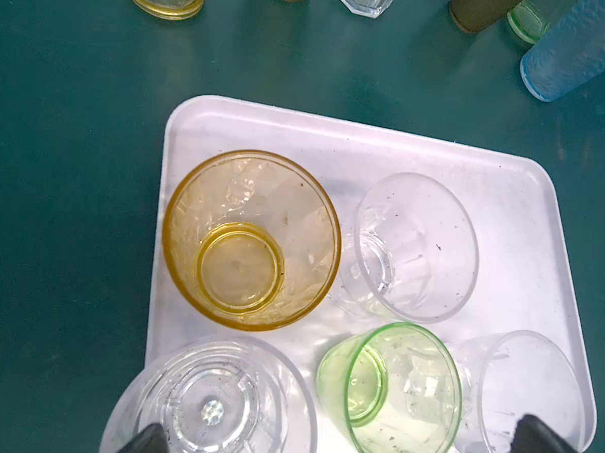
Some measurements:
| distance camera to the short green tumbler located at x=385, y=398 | 23.9cm. |
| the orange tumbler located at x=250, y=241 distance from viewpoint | 24.5cm. |
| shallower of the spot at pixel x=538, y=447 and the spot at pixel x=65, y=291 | The spot at pixel x=538, y=447. |
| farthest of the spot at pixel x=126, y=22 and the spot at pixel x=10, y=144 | The spot at pixel x=126, y=22. |
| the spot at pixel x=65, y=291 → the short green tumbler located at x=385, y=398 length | 21.4cm. |
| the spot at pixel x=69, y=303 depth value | 21.4cm. |
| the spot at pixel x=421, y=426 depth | 20.1cm. |
